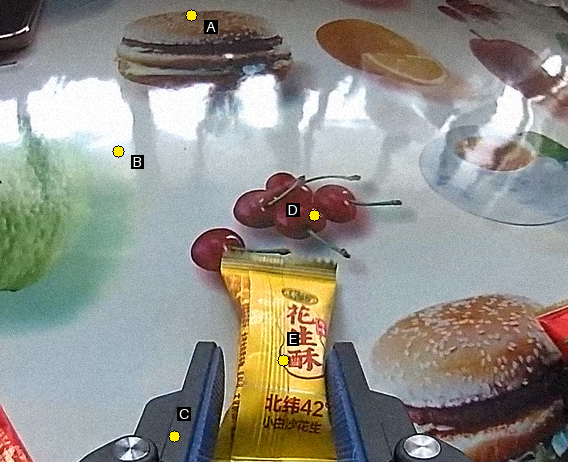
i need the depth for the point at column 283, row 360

I'd say 10.9 centimetres.

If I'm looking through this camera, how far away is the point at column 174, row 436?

8.2 centimetres, roughly.

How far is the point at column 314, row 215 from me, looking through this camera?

It's 18.3 centimetres away.

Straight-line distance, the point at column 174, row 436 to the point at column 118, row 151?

My estimate is 13.6 centimetres.

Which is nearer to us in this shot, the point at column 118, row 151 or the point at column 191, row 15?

Going with the point at column 118, row 151.

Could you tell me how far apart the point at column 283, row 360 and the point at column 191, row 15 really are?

Around 22.6 centimetres, point to point.

